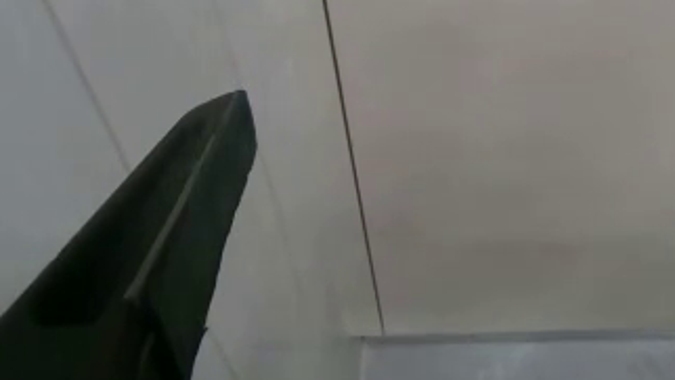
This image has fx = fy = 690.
Input: Tell me the distance between the camera and the spot at column 585, row 30. I need it in centimeters. Return JSON.
Output: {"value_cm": 42.6}
Input: what depth is the spot at column 583, row 330 at
I need it in centimeters. Return JSON.
Output: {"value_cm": 74.1}
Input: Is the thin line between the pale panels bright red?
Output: No, it's dark.
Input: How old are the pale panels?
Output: I can't tell their age from the photo.
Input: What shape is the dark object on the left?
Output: It is long and tapers toward a narrow, blunt tip.
Input: Taking the spot at column 409, row 38 as the reference, how far behind it is the spot at column 659, row 328 in depth, in centimeters? Return JSON.
Output: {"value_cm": 25.9}
Input: Give the depth of the spot at column 76, row 30 relative to the camera. I need it in centimeters. Return JSON.
Output: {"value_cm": 22.2}
